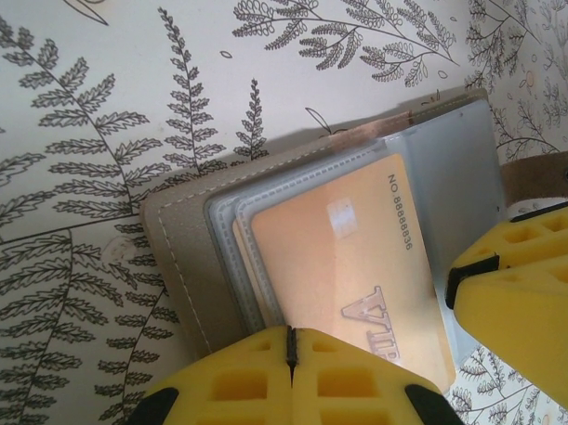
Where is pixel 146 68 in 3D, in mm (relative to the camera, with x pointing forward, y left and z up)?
(85, 32, 34)

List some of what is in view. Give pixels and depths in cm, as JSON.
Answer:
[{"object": "orange credit card", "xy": [346, 261], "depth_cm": 10.2}]

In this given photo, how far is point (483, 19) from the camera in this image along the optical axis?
0.172 m

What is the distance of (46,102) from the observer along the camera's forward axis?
7.4 centimetres

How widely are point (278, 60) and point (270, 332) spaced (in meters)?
0.076

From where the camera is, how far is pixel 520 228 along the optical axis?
0.126m

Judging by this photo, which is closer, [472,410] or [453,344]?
[453,344]

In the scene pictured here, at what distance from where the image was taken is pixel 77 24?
0.252 feet

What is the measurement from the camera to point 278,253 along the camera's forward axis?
0.300 feet

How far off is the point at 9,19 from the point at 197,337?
3.04 inches

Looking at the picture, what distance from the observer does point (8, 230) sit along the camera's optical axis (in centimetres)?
7.0

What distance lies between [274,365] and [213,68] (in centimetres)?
7.4

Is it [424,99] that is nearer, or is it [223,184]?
[223,184]

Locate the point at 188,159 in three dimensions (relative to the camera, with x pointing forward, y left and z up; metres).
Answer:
(0.091, 0.024, 0.013)

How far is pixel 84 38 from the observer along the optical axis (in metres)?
0.077

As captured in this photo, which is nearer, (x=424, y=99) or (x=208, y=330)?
(x=208, y=330)

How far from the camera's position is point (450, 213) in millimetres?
136
